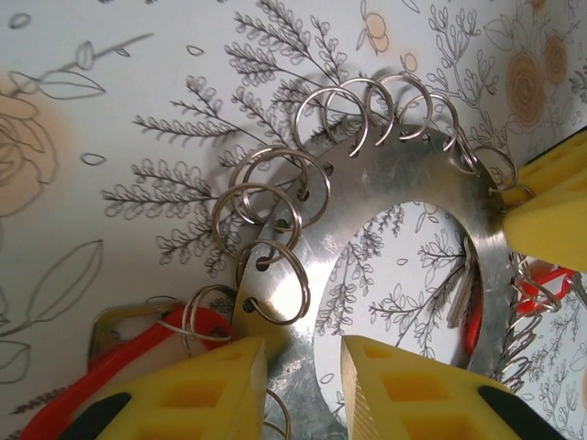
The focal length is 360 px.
> From fingertips to the red-tagged key near (138,353), what's the distance?
4.1 cm
